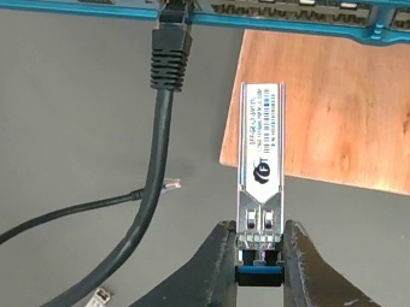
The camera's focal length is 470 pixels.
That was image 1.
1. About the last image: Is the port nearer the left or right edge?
Right.
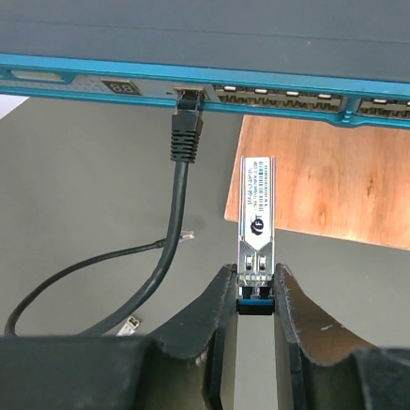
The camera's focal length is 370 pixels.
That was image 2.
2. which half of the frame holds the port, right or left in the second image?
Right.
